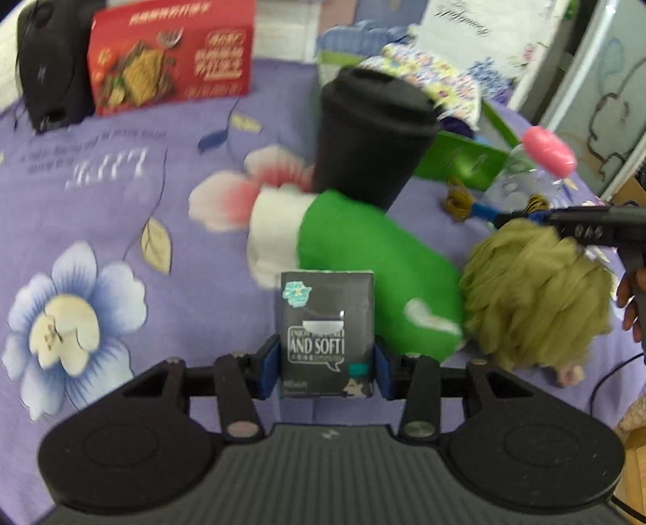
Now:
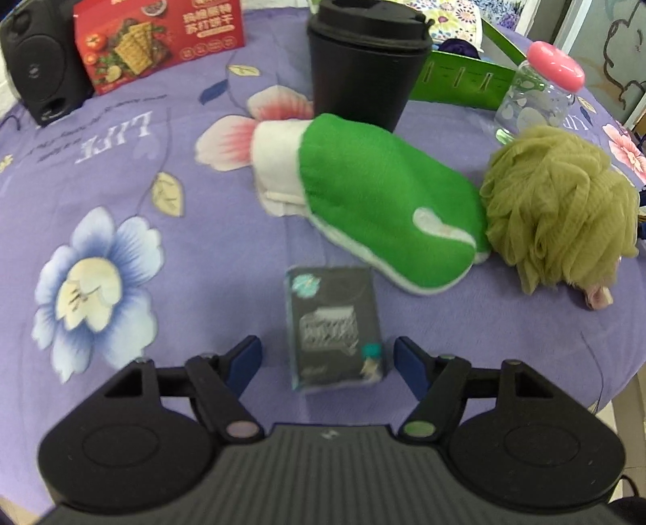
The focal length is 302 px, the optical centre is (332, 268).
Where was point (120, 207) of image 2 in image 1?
[105, 248]
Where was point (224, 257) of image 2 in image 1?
[210, 324]
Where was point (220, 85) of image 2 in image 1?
[220, 134]
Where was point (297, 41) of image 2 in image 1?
[299, 99]
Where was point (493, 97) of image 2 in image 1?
[483, 178]
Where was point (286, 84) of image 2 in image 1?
[286, 144]
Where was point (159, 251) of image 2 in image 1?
[142, 306]
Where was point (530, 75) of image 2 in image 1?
[522, 159]
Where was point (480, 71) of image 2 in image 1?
[474, 153]
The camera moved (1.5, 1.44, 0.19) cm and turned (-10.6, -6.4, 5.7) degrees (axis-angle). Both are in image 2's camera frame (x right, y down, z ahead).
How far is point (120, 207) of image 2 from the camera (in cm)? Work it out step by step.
Match in image 1: (105, 248)
Lens distortion: too large to triangulate
Depth: about 19.4 cm
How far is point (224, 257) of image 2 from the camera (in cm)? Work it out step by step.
Match in image 1: (210, 324)
Lens distortion: too large to triangulate
Depth: about 18.2 cm
